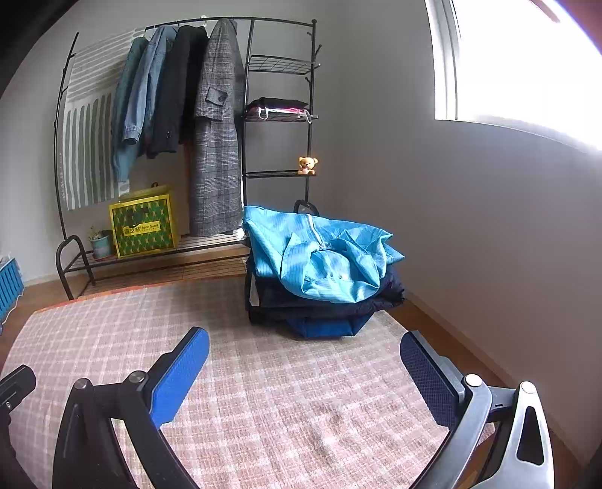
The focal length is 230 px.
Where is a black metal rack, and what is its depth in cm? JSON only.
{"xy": [268, 65], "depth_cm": 91.7}
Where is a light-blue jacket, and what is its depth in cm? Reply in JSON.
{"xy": [337, 262], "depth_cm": 42.5}
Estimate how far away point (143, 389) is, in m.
0.057
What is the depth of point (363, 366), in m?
0.392
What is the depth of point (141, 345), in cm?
38.0
